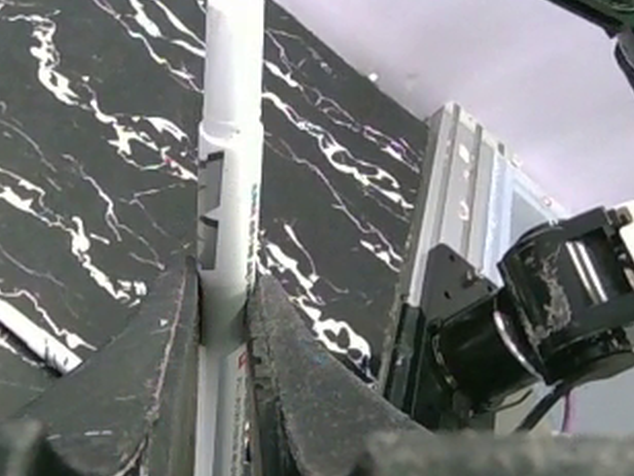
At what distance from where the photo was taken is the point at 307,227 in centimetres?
53.8

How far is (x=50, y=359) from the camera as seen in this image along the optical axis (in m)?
0.36

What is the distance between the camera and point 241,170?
0.415 feet

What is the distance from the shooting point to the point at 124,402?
8.7 centimetres

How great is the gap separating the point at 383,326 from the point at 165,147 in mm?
183

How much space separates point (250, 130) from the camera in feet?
0.41

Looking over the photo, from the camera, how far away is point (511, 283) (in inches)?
19.35

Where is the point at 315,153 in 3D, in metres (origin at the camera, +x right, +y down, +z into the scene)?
(-0.002, -0.062, 0.590)

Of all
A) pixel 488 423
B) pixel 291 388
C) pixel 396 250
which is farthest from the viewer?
pixel 396 250

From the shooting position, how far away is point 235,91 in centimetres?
11.9

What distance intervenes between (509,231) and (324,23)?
0.24 m

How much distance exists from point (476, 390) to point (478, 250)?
0.16 meters

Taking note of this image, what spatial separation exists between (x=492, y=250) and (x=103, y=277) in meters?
0.36

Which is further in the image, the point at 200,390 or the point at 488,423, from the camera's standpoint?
the point at 488,423

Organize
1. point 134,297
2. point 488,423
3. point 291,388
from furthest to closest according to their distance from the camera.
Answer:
point 488,423
point 134,297
point 291,388

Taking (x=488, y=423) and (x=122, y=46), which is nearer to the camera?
(x=122, y=46)

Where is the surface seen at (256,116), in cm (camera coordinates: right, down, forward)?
(-1.0, -1.9, 12.4)

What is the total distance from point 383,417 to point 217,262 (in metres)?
0.06

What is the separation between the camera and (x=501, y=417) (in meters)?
0.57

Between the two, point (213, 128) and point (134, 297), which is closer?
point (213, 128)

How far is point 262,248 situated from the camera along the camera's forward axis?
499 millimetres

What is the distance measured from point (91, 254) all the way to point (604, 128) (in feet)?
1.68

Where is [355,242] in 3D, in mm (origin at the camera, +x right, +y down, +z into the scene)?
(25, 2, 564)
